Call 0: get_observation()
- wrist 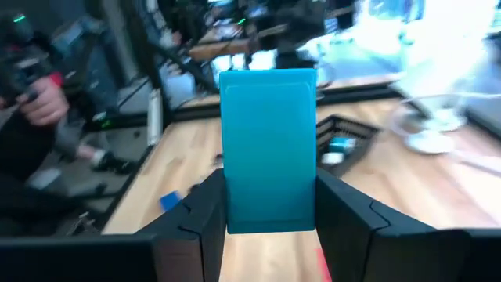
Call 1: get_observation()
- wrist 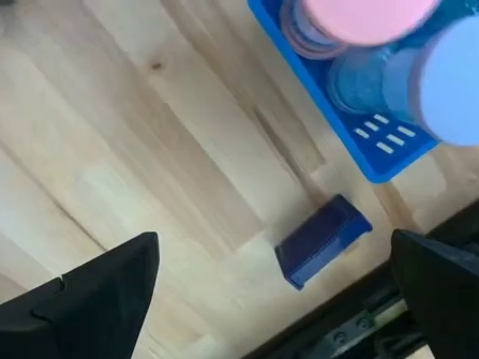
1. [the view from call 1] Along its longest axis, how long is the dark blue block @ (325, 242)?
6 cm
